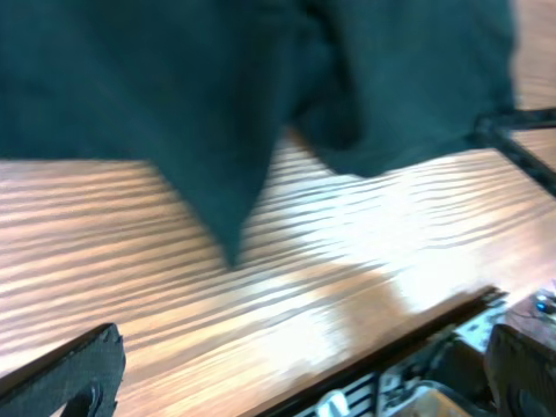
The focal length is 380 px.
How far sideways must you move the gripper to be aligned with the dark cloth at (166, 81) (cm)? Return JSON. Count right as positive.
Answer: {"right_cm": -7.5}
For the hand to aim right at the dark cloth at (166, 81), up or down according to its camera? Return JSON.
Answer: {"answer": "up"}
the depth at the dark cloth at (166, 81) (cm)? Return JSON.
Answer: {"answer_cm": 20.1}
